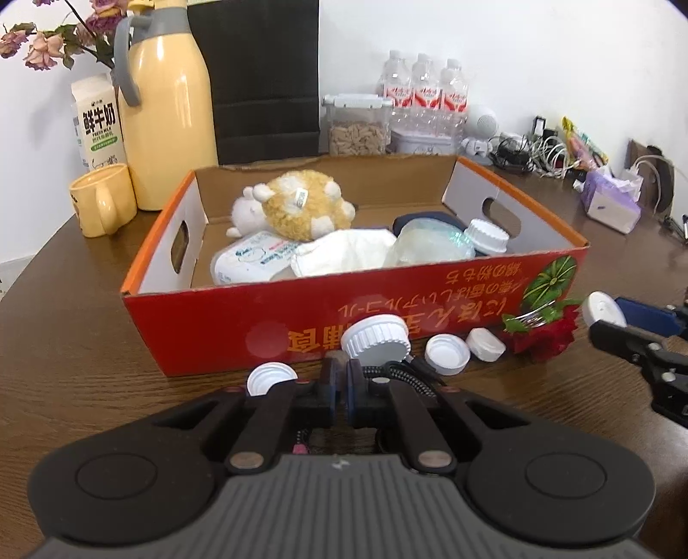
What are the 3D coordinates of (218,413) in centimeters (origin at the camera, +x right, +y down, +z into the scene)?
(-3.3, 3.4, 7.7)

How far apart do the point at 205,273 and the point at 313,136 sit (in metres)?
0.344

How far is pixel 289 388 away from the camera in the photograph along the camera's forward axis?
0.317ft

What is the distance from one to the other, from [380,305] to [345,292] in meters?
0.025

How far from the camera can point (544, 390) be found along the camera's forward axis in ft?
0.603

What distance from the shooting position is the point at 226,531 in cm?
3.8

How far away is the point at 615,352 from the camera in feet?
0.466

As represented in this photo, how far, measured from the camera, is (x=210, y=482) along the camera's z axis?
0.162 ft

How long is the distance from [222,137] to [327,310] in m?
0.459

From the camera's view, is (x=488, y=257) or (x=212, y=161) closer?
(x=488, y=257)

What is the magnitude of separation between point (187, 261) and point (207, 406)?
213mm

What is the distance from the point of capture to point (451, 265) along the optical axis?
17.3 centimetres

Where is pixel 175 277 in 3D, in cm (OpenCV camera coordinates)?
(-12.9, -0.8, 22.5)

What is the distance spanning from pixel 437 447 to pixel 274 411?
43 mm

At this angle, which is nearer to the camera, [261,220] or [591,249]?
[261,220]

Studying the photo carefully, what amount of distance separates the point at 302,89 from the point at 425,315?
1.468ft

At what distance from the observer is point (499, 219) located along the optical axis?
314mm

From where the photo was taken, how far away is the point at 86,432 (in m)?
0.144

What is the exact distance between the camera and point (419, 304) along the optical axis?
0.189 metres

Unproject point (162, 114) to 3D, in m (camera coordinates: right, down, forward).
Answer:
(-0.231, -0.223, 0.324)

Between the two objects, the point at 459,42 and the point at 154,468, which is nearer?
the point at 154,468

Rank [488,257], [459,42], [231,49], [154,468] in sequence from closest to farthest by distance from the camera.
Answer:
[154,468], [488,257], [231,49], [459,42]

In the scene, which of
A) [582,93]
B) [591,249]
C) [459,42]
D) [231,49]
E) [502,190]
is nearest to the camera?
[502,190]
